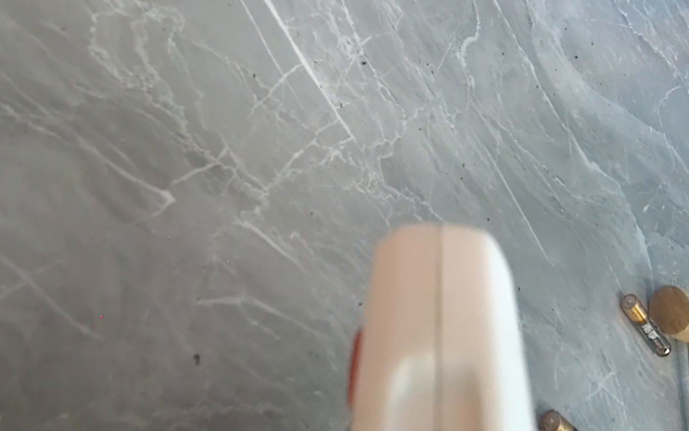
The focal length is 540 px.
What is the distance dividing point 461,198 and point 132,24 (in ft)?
0.46

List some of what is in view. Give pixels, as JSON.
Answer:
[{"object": "white remote control", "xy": [448, 388]}]

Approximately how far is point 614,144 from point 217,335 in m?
0.28

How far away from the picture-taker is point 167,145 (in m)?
0.17

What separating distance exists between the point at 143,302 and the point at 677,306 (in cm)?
29.0

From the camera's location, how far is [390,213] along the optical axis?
0.21 meters

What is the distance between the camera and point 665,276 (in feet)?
1.11

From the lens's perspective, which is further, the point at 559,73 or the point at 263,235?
the point at 559,73

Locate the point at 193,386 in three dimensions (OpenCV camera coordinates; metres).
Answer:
(-0.039, 0.041, 0.162)

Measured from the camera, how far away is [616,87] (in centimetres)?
34.9

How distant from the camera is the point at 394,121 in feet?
0.72

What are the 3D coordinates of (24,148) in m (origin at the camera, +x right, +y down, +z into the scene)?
(-0.077, -0.017, 0.146)

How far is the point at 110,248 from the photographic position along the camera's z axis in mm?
155

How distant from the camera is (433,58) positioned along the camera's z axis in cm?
23.9

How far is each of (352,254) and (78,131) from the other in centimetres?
9.1

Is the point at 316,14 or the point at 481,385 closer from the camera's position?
the point at 481,385

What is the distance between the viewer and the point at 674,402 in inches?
12.52

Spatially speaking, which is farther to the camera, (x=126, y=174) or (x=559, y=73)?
(x=559, y=73)
